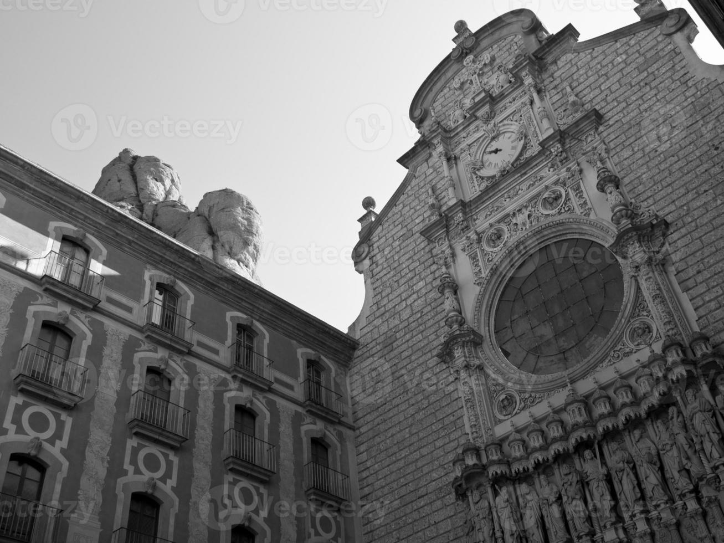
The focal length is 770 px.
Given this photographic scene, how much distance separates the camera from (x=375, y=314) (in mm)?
21375

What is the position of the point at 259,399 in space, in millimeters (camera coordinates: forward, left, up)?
(18281, 2437, -3037)

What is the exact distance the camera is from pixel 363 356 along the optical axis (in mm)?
21141

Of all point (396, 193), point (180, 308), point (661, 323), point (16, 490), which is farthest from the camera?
point (396, 193)

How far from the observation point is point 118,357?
1576 centimetres

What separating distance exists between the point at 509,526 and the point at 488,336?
4734 millimetres

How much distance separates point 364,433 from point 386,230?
6135 mm

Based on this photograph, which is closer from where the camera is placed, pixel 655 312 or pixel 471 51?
pixel 655 312

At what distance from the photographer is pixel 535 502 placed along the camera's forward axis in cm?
1525

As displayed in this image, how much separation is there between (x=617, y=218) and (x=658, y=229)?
0.91 metres

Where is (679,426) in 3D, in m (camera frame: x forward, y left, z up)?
(13.69, -5.65, -2.77)

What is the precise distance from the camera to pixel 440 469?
56.7 ft

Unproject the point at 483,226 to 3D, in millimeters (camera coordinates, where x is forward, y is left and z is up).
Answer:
(19891, -3153, 1154)

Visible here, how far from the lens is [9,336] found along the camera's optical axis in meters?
14.1

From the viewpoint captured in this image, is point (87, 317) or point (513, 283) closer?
point (87, 317)

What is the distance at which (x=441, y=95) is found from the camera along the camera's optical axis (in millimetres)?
23344

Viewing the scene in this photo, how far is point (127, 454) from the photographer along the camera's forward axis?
48.0 feet

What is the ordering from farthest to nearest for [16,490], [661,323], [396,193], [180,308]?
[396,193]
[180,308]
[661,323]
[16,490]

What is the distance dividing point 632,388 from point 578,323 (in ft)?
7.53

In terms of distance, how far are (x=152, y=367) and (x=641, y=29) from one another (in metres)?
14.1

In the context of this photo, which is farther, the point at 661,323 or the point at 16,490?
the point at 661,323

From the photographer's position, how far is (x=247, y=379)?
18109 mm

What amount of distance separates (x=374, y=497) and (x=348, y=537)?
1137 millimetres
